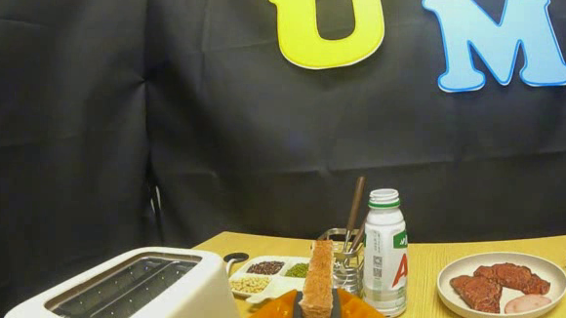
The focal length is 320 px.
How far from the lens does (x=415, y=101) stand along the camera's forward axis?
65.8 centimetres

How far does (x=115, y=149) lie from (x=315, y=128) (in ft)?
1.92

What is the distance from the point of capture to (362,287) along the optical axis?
44.2 centimetres

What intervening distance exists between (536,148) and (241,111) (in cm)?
73.3

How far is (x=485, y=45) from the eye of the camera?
576mm

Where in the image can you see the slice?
(320, 286)

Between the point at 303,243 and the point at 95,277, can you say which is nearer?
the point at 95,277

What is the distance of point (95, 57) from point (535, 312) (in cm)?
115.4

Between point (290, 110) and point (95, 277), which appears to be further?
point (290, 110)

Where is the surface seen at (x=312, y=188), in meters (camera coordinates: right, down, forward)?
(0.071, 0.083, 0.768)

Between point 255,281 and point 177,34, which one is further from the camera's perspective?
point 177,34

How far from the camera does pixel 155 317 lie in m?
0.18

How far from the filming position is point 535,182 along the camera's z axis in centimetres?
55.4

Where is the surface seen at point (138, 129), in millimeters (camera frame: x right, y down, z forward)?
(-455, -108, 926)

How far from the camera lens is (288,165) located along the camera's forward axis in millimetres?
788

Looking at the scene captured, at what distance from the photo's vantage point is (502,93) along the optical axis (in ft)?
1.88

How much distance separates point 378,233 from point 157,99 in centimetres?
82.9

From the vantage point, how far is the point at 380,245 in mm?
368
